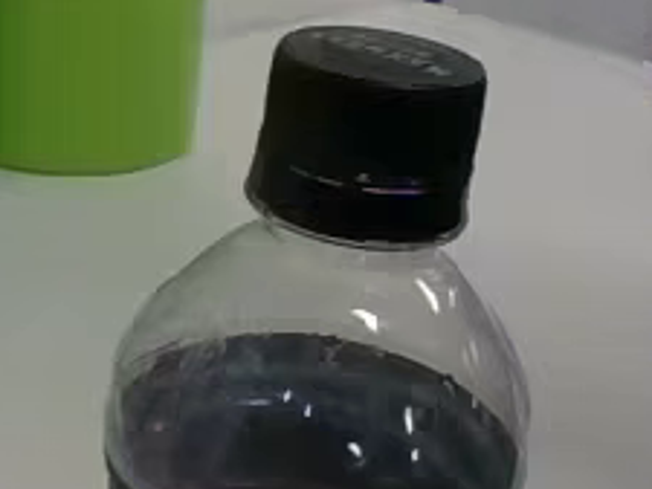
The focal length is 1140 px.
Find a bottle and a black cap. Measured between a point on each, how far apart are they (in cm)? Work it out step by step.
Bottle: pixel (314, 473), depth ≈ 16.1 cm
Black cap: pixel (343, 131), depth ≈ 14.8 cm
Difference in the image plane ≈ 4.5 cm
Depth difference = 16.1 − 14.8 = 1.3 cm
Straight-line distance = √(difference in the image plane² + depth difference²) = √(4.5² + 1.3²) = 4.7 cm
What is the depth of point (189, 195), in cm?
57.8
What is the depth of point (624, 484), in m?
0.393
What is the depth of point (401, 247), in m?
0.157
